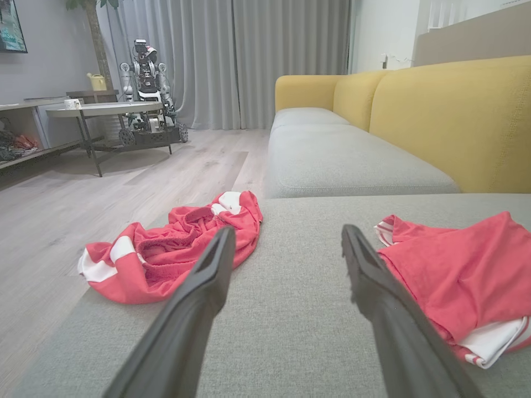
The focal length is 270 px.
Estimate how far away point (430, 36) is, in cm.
153.0
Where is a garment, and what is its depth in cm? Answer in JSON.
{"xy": [135, 268], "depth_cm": 32.1}
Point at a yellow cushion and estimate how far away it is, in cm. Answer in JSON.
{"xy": [501, 119], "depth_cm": 66.0}
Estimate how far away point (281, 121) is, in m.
1.866
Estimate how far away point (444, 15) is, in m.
1.597
